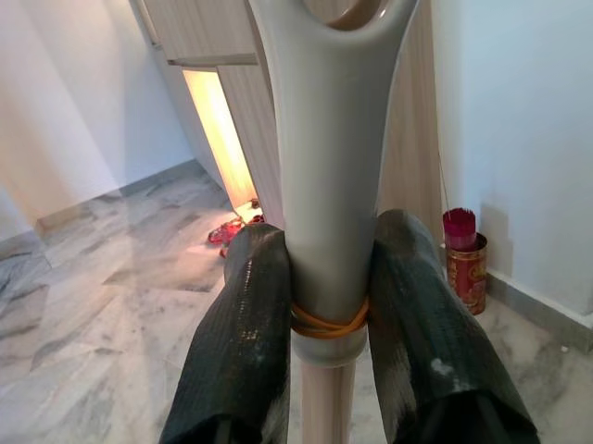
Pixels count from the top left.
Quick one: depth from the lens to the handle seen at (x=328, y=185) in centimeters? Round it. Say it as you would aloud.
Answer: Seven centimetres
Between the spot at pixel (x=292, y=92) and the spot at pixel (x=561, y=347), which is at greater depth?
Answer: The spot at pixel (x=561, y=347)
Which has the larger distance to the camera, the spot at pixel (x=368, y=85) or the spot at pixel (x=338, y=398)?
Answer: The spot at pixel (x=338, y=398)
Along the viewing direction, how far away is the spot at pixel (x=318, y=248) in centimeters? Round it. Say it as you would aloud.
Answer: Eight centimetres
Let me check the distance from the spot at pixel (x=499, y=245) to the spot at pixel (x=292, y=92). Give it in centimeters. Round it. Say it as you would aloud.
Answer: One hundred eight centimetres
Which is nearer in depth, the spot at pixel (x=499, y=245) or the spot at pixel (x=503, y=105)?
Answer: The spot at pixel (x=503, y=105)
